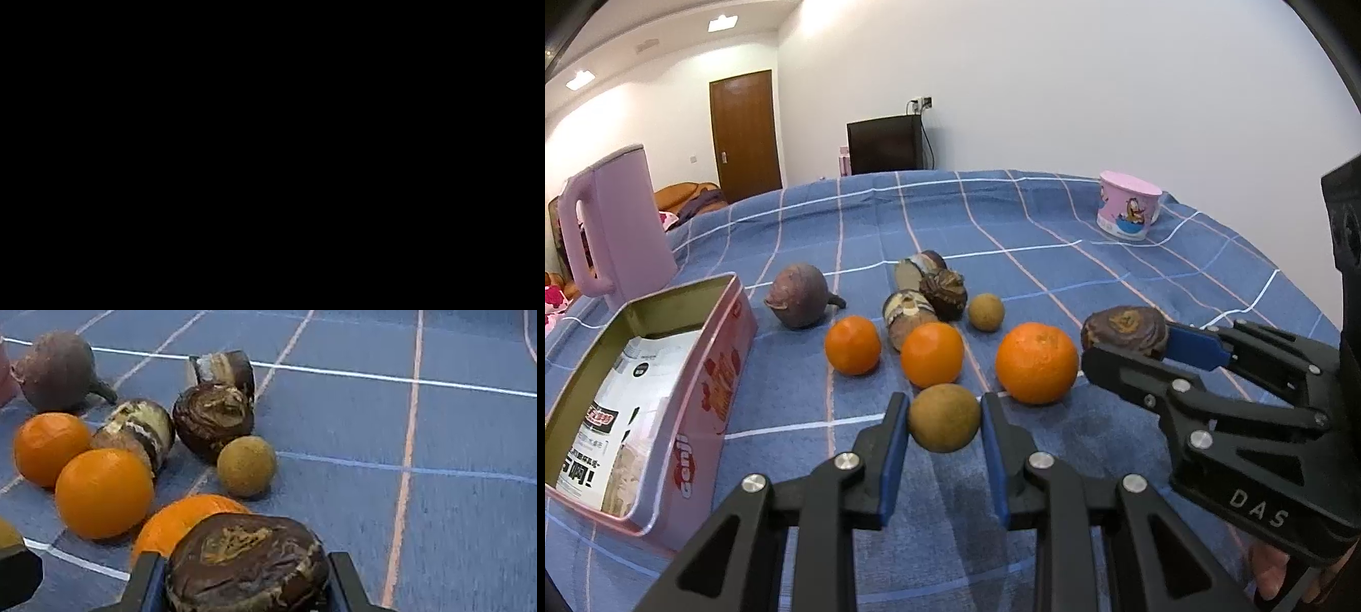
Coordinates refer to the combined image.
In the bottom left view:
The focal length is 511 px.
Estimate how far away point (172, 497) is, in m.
0.220
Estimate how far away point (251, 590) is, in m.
0.098
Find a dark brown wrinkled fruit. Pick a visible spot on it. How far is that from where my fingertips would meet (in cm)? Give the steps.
Where the fingertips would meet: at (243, 574), depth ≈ 12.9 cm
Dark brown wrinkled fruit: at (247, 580), depth ≈ 10.0 cm
Forward = object depth − fingertip depth = 10.0 − 12.9 = -2.9 cm
Right of the fingertips ≈ 0.1 cm
Down from the fingertips ≈ -0.7 cm
Distance = √(forward² + right² + down²) = √((-2.9)² + 0.1² + (-0.7)²) = 3.0 cm
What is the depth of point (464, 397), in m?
0.278
